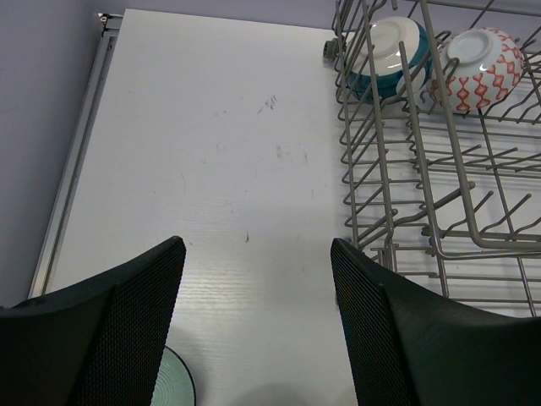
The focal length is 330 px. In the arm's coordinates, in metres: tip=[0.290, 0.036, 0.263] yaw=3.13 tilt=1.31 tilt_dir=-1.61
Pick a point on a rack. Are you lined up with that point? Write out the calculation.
Rack: pixel (442, 183)
Going straight down, the gripper lands at: (240, 311)
Error right in the picture ~ 0.276 m
Error up in the picture ~ 0.178 m
Picture right, in the arm's axes = (cos(yaw), sin(yaw)) = (cos(3.13), sin(3.13)) = (-1.000, 0.012)
Picture up, in the arm's axes = (-sin(yaw), cos(yaw)) = (-0.012, -1.000)
Move = error right * picture right + error up * picture up = 0.276 * (-1.000, 0.012) + 0.178 * (-0.012, -1.000) = (-0.278, -0.175) m
Goal = tip + move = (0.290, 0.036) + (-0.278, -0.175) = (0.012, -0.139) m
Distance to move = sqrt((-0.278)**2 + (-0.175)**2) = 0.328 m
Lined up (within 0.02 m)? 0.328 >= 0.02, so no
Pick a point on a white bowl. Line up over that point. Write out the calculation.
White bowl: pixel (487, 74)
Going straight down, the gripper lands at: (240, 311)
Error right in the picture ~ 0.292 m
Error up in the picture ~ 0.279 m
Picture right, in the arm's axes = (cos(yaw), sin(yaw)) = (cos(3.13), sin(3.13)) = (-1.000, 0.012)
Picture up, in the arm's axes = (-sin(yaw), cos(yaw)) = (-0.012, -1.000)
Move = error right * picture right + error up * picture up = 0.292 * (-1.000, 0.012) + 0.279 * (-0.012, -1.000) = (-0.295, -0.275) m
Goal = tip + move = (0.290, 0.036) + (-0.295, -0.275) = (-0.005, -0.239) m
Distance to move = sqrt((-0.295)**2 + (-0.275)**2) = 0.403 m
Lined up already (within 0.02 m)? 0.403 >= 0.02, so no
